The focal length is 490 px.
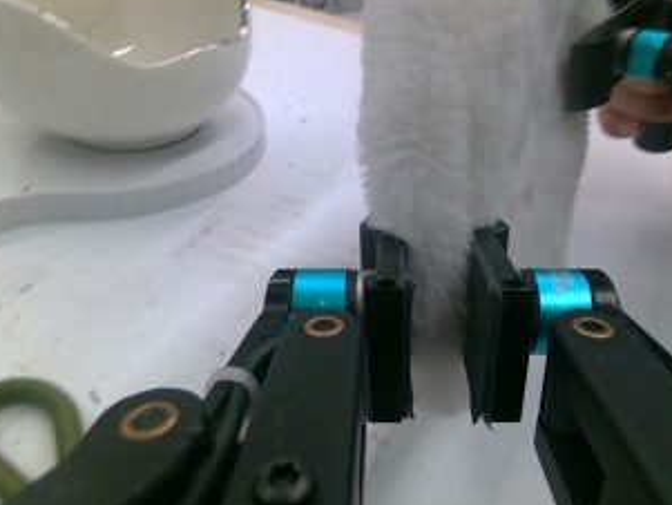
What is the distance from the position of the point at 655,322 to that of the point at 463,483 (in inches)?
5.39

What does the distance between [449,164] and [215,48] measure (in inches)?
6.99

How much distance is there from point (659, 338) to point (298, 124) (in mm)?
259

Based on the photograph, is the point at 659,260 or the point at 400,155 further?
the point at 659,260

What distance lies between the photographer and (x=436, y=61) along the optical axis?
95mm

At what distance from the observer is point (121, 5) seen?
30.2 cm

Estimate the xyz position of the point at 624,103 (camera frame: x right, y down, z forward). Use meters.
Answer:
(0.146, -0.076, 0.231)

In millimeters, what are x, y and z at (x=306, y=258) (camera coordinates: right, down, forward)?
(-13, 3, 237)

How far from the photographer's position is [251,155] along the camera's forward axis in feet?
0.953

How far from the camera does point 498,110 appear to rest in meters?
0.105

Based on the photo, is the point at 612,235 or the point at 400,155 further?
the point at 612,235

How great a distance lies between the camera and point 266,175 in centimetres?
28.9

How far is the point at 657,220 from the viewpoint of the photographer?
0.295 meters

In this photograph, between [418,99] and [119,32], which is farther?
[119,32]

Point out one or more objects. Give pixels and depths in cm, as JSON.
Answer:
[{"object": "fur", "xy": [472, 126], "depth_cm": 10.1}]

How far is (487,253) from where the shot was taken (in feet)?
0.297

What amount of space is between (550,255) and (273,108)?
247mm

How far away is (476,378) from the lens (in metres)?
0.091
